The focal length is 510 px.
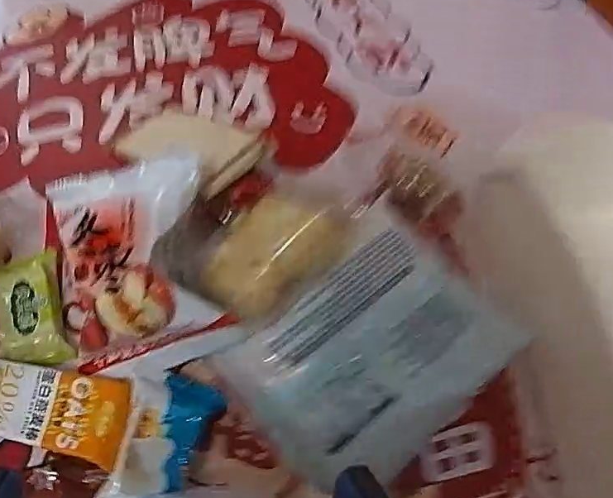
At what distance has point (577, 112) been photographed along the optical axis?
0.443 metres

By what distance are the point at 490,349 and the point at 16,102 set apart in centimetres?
41.3

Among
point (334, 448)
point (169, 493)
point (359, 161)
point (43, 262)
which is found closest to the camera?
point (169, 493)

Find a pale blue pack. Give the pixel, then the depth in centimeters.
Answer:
(374,363), 24.9 centimeters

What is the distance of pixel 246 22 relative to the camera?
1.506 feet

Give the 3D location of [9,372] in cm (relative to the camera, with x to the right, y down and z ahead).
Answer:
(-15.7, 6.3, 22.9)

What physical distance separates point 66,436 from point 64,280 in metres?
0.106

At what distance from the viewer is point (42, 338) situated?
0.247 metres

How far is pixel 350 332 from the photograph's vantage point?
25.3 centimetres

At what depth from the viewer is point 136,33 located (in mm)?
443

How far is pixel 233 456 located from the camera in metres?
0.241

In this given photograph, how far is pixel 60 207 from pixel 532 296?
27.3 centimetres

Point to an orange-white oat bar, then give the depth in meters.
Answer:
(53,404), 0.223 meters

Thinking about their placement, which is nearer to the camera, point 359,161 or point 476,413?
point 476,413

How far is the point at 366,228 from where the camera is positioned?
0.278m

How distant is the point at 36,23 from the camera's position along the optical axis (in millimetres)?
459

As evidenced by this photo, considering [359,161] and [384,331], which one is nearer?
[384,331]

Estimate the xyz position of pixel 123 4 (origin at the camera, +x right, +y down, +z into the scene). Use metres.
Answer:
(-0.176, -0.272, 0.477)

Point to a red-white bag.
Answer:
(117, 255)

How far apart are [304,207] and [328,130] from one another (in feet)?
0.427

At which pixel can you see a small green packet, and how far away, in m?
[27,308], 0.255 m
